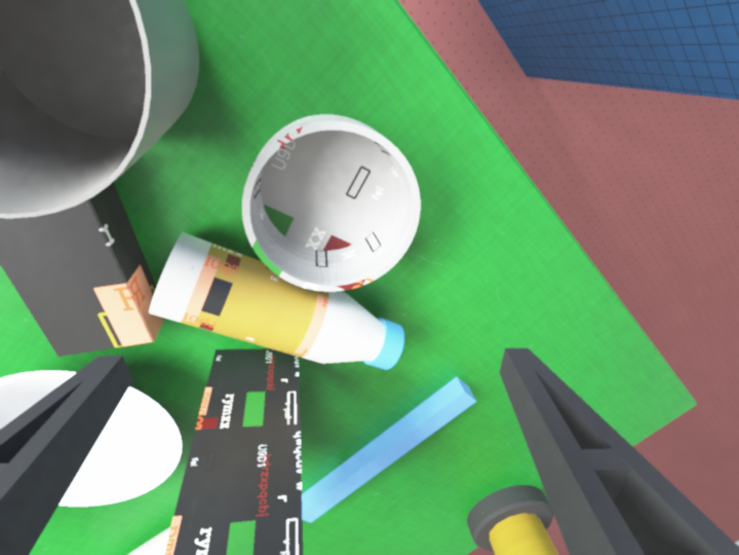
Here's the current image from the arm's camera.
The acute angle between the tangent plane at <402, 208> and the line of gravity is 3°.
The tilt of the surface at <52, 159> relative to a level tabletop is 87°.
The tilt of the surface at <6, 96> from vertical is 4°.
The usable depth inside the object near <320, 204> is 0.037 m.
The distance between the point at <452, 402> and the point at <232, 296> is 0.190 m.
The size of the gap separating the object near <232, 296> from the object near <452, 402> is 0.079 m.
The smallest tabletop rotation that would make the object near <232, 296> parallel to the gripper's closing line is 29°.
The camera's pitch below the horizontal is 59°.
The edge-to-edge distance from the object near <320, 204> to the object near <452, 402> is 0.142 m.
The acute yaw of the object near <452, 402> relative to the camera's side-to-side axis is 42°.
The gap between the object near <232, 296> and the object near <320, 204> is 0.007 m.
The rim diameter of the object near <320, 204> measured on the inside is 0.077 m.
